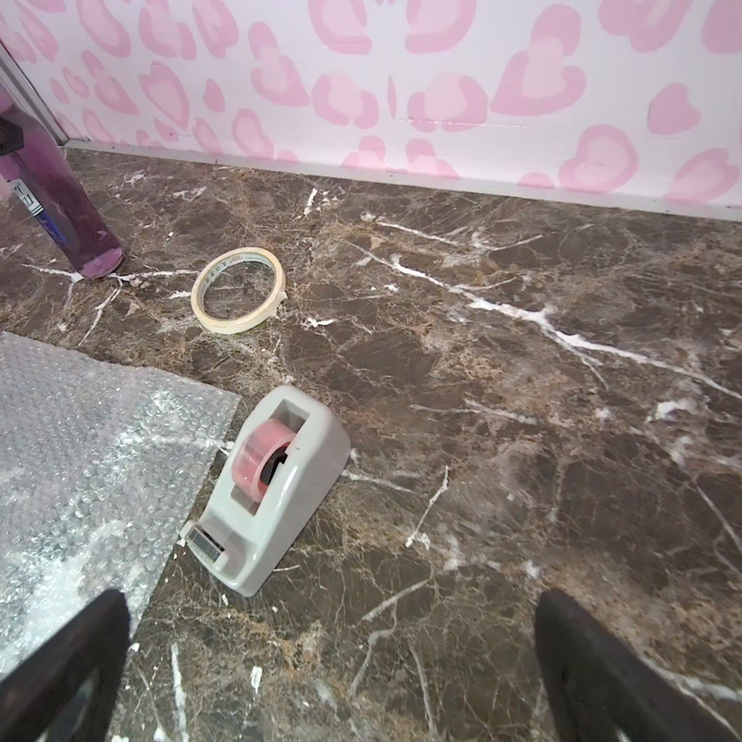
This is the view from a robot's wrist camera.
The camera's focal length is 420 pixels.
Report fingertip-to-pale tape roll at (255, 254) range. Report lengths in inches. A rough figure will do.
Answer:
14in
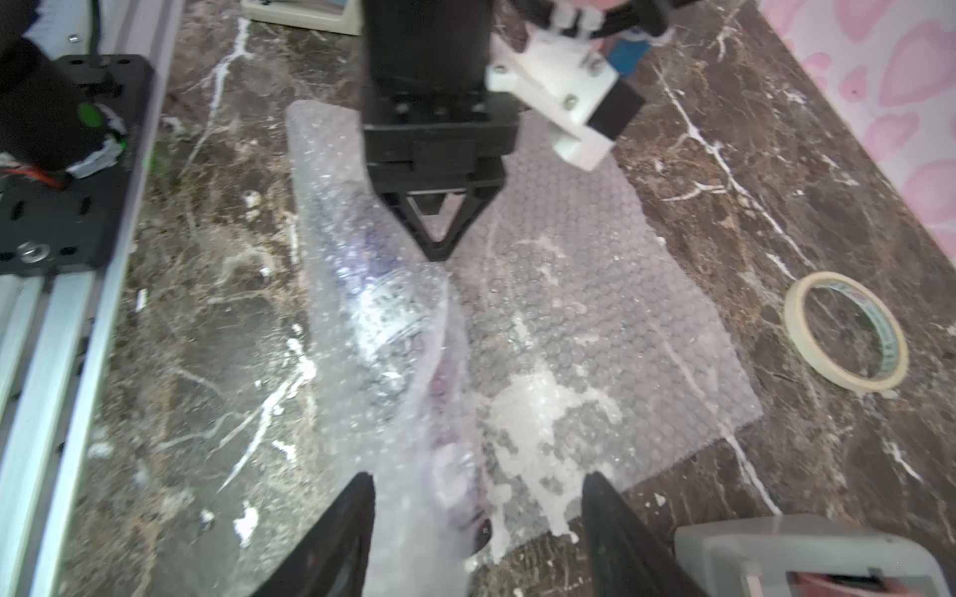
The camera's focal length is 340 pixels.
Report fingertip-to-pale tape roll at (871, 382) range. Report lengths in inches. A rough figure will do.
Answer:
13in
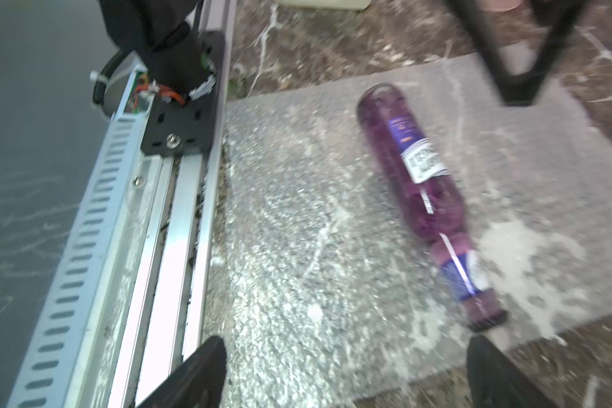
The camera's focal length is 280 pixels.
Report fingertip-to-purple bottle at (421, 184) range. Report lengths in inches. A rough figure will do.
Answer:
6in
